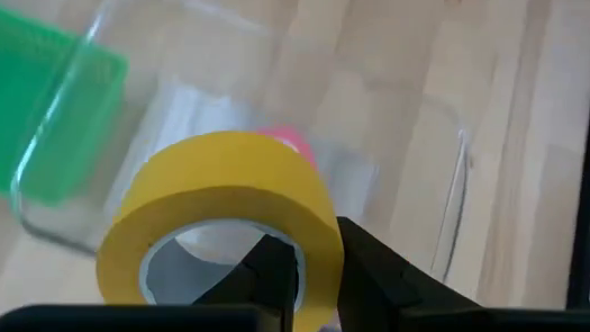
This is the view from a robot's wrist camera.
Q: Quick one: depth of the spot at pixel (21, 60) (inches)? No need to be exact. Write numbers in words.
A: eleven inches
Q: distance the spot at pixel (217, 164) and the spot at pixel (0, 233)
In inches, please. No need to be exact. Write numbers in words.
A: eleven inches
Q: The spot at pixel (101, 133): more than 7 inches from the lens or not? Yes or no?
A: yes
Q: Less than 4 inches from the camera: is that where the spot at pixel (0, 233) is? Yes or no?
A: no
